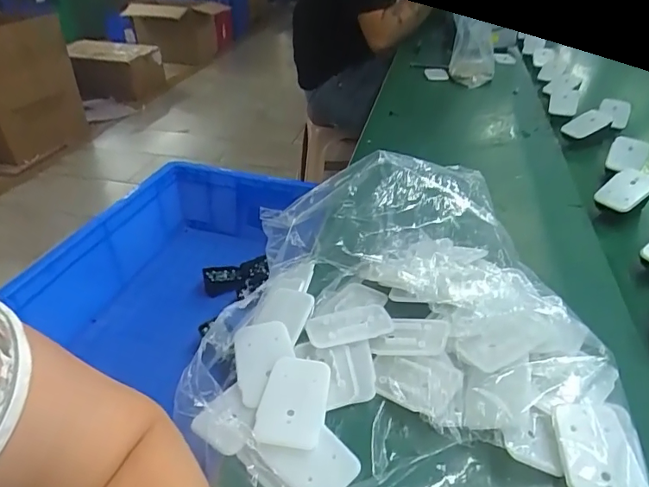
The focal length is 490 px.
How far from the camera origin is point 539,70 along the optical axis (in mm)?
865

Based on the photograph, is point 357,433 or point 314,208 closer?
point 357,433

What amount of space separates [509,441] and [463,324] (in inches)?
3.93

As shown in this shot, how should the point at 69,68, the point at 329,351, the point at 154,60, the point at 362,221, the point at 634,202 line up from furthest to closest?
the point at 154,60 → the point at 69,68 → the point at 634,202 → the point at 362,221 → the point at 329,351

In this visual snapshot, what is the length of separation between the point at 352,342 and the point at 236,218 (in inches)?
22.38

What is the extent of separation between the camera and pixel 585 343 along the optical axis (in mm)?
341

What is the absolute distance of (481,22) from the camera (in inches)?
32.83

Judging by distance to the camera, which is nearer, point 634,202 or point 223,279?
point 634,202

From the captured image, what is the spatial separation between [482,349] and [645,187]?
31.1cm

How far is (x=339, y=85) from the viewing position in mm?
1199

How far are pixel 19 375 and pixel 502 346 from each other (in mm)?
291

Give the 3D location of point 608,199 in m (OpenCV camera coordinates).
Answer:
(0.310, -0.048, 0.524)

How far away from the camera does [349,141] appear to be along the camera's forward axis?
1.53 metres

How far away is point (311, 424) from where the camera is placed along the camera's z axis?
1.056 ft

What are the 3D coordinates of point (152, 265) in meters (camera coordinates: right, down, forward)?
(-0.280, 0.036, 0.793)

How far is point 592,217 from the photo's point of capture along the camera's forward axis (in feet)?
1.78

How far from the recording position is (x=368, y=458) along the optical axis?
0.31 metres

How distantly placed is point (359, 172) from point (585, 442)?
26.4 cm

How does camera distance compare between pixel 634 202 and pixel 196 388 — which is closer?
pixel 196 388

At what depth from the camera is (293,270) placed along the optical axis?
423 mm

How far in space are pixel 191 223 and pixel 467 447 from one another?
72.2cm

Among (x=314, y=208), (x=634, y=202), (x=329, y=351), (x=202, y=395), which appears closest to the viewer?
(x=202, y=395)

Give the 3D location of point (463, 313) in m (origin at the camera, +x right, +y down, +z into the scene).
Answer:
(0.110, 0.055, 0.385)
